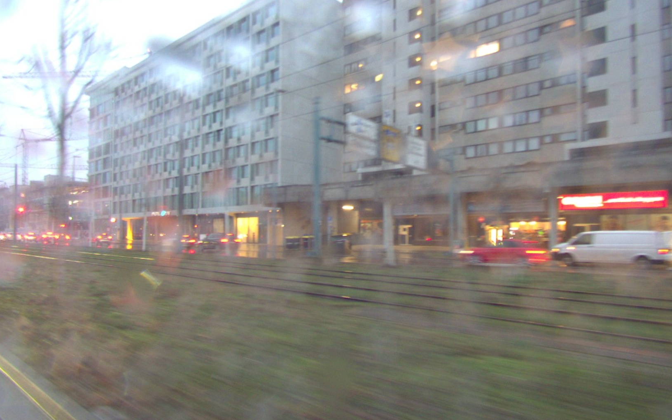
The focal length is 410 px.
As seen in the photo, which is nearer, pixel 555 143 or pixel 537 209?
pixel 537 209

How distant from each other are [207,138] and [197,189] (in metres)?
7.58

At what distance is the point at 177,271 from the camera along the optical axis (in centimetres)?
1397

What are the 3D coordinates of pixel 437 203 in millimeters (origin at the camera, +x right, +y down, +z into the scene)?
(10513, -657, 43279)

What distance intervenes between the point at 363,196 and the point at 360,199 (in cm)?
39

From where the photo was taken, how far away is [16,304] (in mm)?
7207

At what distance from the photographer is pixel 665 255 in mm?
21221

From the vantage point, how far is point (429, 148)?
26.6 metres

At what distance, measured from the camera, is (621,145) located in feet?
113

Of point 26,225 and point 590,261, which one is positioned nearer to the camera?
point 590,261

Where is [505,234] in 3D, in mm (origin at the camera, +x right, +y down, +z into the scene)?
(15926, 2253, 39375)

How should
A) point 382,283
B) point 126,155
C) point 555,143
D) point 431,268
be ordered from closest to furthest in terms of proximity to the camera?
1. point 382,283
2. point 431,268
3. point 555,143
4. point 126,155

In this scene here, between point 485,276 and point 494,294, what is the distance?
4.00m

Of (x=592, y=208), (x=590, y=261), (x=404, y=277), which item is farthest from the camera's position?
(x=592, y=208)

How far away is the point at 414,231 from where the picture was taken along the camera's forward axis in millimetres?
44807

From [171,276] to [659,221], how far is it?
116 ft

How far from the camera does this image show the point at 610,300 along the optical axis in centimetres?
867

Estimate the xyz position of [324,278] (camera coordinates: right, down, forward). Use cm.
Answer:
(-36, 201, 1230)

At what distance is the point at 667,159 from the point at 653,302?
2312 centimetres

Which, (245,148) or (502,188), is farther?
(245,148)

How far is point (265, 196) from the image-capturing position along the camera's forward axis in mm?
47072

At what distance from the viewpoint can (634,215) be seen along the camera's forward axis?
33.0m

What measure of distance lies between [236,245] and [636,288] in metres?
28.6
